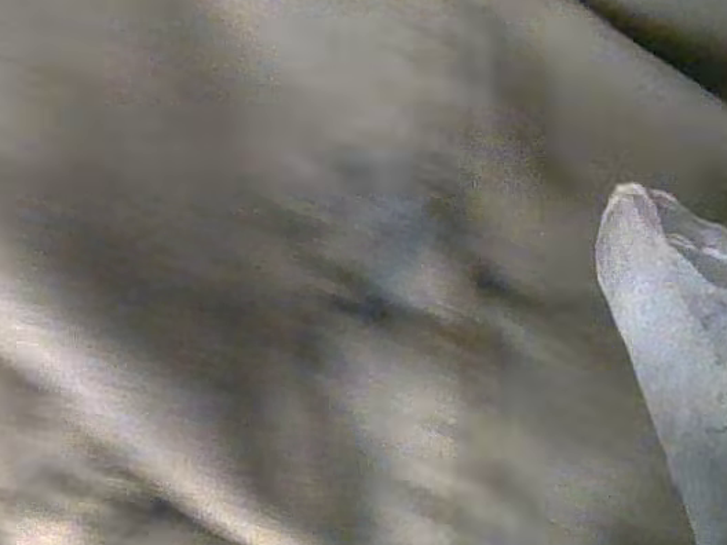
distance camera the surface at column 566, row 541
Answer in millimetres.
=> 187
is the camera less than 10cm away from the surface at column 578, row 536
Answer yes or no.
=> No
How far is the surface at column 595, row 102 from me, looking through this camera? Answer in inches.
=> 7.6
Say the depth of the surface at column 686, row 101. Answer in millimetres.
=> 188
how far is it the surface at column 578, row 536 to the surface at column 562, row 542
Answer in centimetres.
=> 0.4
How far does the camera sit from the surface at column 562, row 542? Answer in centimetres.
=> 18.7
